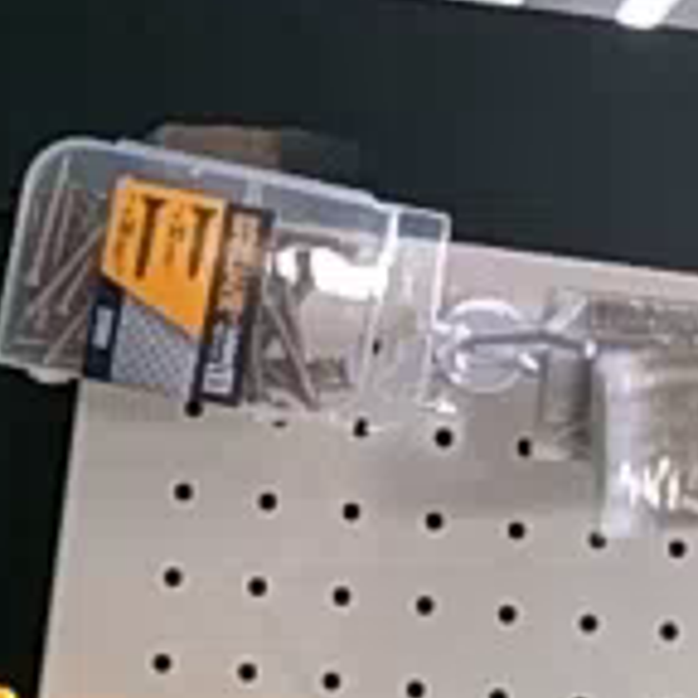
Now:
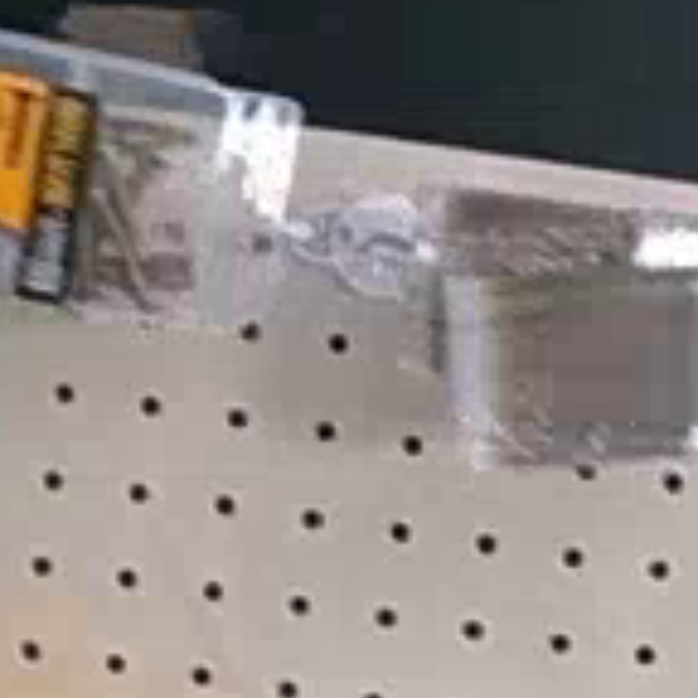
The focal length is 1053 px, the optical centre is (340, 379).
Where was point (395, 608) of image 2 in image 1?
[506, 688]
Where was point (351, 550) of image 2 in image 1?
[462, 634]
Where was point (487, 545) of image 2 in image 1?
[589, 623]
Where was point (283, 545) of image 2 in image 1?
[398, 632]
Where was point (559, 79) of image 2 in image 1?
[626, 190]
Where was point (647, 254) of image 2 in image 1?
out of view
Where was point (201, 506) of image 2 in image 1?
[317, 597]
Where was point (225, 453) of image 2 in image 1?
[340, 545]
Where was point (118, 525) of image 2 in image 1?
[237, 619]
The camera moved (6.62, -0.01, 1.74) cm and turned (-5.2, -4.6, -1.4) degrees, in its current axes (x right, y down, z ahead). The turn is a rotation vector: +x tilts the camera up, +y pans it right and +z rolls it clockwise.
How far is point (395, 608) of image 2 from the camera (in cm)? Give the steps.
Match in image 1: (506, 688)
Lens distortion: small
With the camera's turn undone = (506, 688) rotated by (5.2, 4.6, 1.4) degrees = (583, 595)
Disparity in x = 583 - 395 = 188 px
Pixels from centre = 583 - 340 = 243 px
Depth = (focal length * move right - pixels from centre * move ahead) / disparity = (1053 * 6.62 - 243 * 1.74) / 188 = (6970.86 - 422.82) / 188 = 6548.04 / 188 = 34.8 cm
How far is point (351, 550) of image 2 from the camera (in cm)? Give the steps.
Match in image 1: (462, 634)
Lens distortion: small
With the camera's turn undone = (462, 634) rotated by (5.2, 4.6, 1.4) degrees = (541, 541)
Disparity in x = 541 - 351 = 190 px
Pixels from centre = 541 - 340 = 201 px
Depth = (focal length * move right - pixels from centre * move ahead) / disparity = (1053 * 6.62 - 201 * 1.74) / 190 = (6970.86 - 349.74) / 190 = 6621.12 / 190 = 34.8 cm
